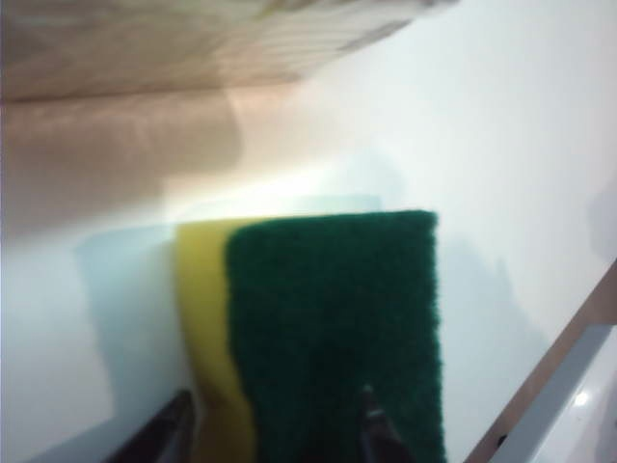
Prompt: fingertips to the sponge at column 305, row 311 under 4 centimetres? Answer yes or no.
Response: Yes

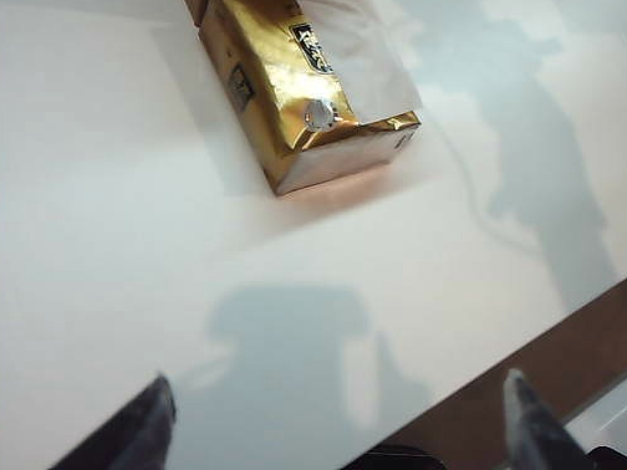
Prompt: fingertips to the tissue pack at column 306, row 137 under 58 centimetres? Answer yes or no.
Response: Yes

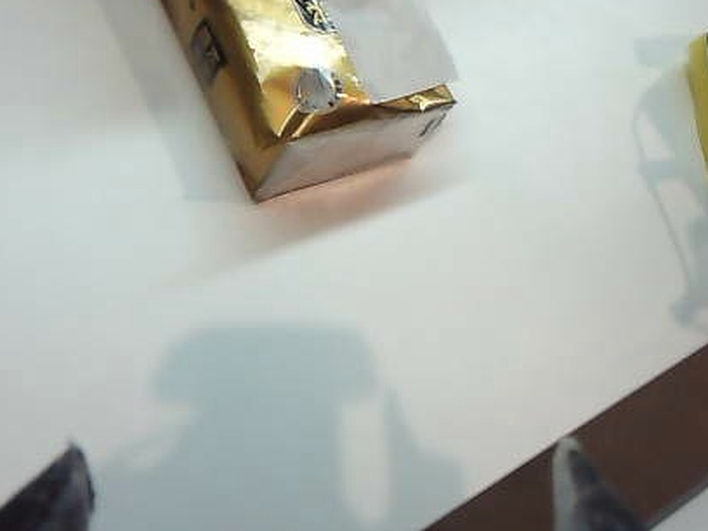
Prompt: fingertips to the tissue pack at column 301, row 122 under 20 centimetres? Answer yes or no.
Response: No

